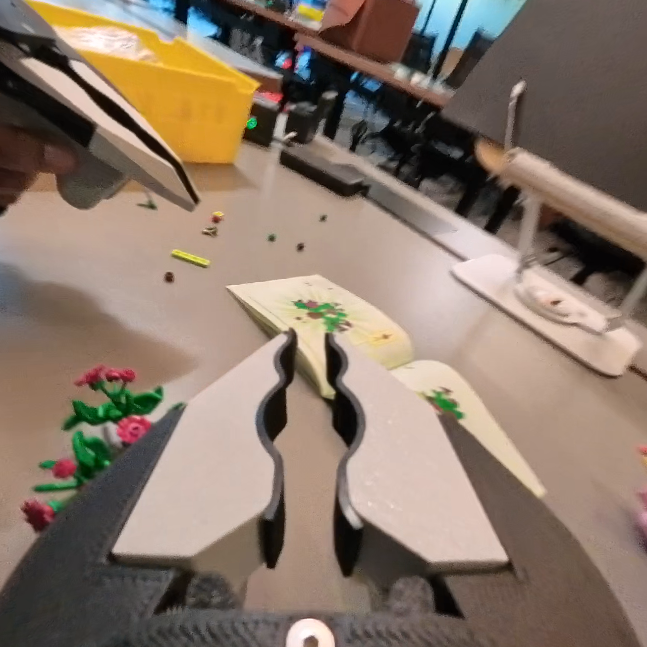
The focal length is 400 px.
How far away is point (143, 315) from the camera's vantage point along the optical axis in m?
0.28

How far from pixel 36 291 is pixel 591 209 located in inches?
18.71

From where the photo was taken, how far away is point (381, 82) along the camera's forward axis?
2.05 m

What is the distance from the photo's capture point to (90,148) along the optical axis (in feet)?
0.74

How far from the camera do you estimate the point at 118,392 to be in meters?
0.19

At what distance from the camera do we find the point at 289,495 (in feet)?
0.68

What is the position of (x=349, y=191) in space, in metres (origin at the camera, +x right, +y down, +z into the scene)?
(0.038, -0.195, 0.638)

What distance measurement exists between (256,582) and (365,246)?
16.23 inches

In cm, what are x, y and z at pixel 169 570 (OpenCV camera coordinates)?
(-2.4, 3.9, 5.7)

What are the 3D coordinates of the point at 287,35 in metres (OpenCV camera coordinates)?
(-0.207, -1.557, 2.398)

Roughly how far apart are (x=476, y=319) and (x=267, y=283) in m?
0.23

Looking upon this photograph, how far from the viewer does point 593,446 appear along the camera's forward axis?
0.33m

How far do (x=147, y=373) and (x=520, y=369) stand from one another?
1.099 ft

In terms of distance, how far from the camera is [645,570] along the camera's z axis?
239mm

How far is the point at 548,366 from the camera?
0.41m

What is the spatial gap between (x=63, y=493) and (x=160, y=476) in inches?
5.50

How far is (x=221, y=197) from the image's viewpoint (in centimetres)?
49.3

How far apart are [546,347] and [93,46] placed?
0.64 meters
